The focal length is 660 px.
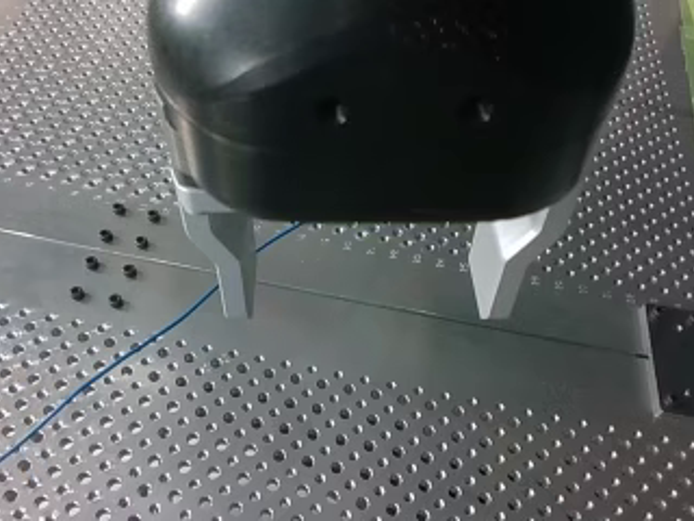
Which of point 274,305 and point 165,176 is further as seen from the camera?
point 165,176

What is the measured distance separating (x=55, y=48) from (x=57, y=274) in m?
0.296

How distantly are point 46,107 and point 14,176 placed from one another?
93mm

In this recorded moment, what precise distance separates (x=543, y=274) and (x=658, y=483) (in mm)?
183

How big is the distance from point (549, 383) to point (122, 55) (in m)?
0.524

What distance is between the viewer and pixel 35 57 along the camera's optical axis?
66.5 cm

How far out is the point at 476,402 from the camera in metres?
0.485

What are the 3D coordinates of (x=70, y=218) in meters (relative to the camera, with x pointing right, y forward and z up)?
(-0.231, 0.544, 0.035)

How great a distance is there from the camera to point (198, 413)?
45.7 centimetres

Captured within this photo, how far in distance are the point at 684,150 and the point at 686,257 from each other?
0.146m

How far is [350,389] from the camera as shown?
478mm

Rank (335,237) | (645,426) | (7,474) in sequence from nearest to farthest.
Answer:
1. (7,474)
2. (645,426)
3. (335,237)

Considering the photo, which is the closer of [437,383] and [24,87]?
[437,383]

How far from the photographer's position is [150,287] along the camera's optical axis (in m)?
0.512

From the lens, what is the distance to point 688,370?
52.1 cm

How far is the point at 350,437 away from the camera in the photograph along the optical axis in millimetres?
456

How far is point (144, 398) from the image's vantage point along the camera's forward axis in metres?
0.456

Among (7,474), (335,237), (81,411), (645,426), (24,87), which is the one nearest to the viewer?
(7,474)

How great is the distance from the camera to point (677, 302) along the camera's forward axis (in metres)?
0.567

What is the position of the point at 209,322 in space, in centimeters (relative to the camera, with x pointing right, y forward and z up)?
(-10.5, 49.8, -4.7)

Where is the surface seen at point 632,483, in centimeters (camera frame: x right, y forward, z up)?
(19.6, 46.1, -15.3)

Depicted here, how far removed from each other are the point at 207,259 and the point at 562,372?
293 millimetres

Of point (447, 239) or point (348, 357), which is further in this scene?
point (447, 239)
